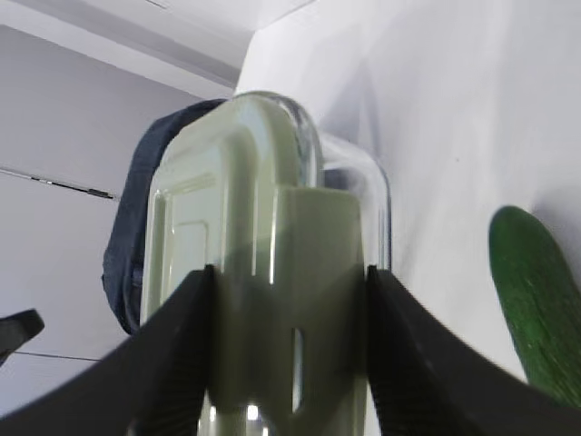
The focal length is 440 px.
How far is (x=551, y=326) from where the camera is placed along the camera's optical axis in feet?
0.705

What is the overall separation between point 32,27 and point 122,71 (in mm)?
217

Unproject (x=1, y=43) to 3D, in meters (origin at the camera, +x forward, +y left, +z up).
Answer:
(1.074, 0.698, 0.380)

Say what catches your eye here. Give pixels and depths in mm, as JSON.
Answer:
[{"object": "lunch box", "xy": [246, 236], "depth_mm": 110}]

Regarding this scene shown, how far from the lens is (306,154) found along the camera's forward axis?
0.111 m

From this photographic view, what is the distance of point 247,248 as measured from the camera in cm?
10.9

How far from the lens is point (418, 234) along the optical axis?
35.6 centimetres

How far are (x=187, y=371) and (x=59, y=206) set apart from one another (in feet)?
3.895

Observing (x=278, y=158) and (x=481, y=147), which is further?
(x=481, y=147)

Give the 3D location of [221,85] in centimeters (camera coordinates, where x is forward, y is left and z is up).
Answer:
(115.6, 18.5, 30.0)

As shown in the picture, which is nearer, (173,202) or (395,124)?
(173,202)

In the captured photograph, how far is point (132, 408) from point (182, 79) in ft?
3.897

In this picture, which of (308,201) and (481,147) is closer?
(308,201)

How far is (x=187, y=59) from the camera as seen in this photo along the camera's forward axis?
112.5cm

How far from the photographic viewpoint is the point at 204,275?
10.8 cm

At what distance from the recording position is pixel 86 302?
1.163 metres

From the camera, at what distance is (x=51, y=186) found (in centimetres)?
112.0

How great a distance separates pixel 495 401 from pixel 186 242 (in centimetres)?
9.9
